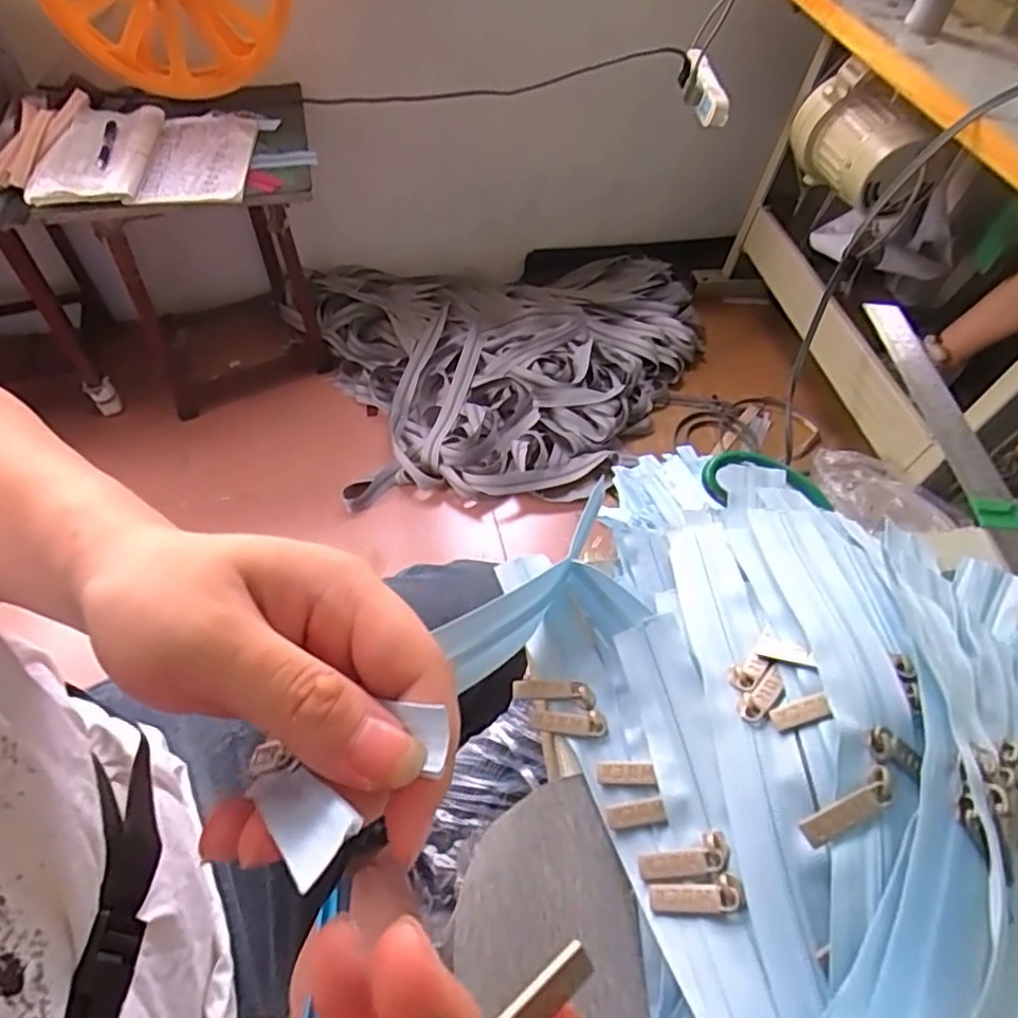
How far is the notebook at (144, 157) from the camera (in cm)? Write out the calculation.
Opposite edges: (40, 159), (253, 153)
Physical span ≈ 33.8 cm
Apparent span = sqrt((253 - 40)^2 + (159 - 153)^2) = 213 px
Focal length ≈ 640 px
Distance = focal length * physical span / apparent span = 640 * 33.8 / 213 = 101.6 cm
